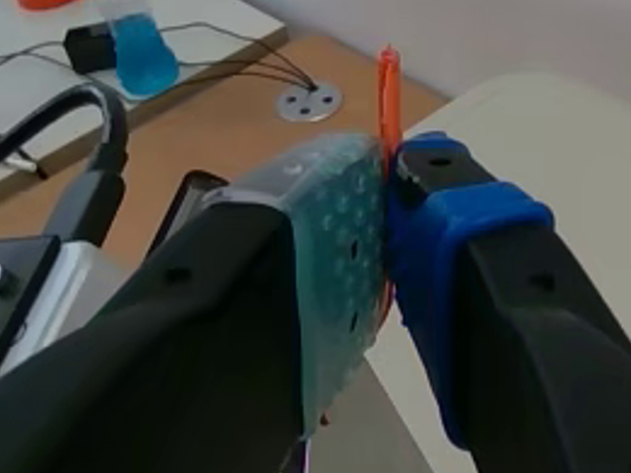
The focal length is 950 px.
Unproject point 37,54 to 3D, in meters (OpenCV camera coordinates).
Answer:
(-0.344, -0.232, 1.252)

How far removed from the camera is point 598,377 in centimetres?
7.5

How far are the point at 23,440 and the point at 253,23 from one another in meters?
1.185

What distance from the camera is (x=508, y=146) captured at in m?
0.639

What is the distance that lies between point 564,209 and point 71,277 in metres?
0.435

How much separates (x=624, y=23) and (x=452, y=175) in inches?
28.75

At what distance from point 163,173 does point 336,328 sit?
95.4cm

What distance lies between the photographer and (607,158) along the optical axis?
0.612 metres

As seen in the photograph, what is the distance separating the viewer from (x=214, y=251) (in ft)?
0.322

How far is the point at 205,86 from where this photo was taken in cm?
115.9

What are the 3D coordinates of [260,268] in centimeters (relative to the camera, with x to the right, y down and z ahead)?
(-0.5, 0.3, 9.7)

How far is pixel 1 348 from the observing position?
7.96 inches

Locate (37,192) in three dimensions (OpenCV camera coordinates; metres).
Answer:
(-0.290, -0.049, 1.071)

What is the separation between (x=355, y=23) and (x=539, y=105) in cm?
49.5

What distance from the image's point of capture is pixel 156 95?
1147mm

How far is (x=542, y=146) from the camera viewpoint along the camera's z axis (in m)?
0.633

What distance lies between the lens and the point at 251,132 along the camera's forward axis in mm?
1077
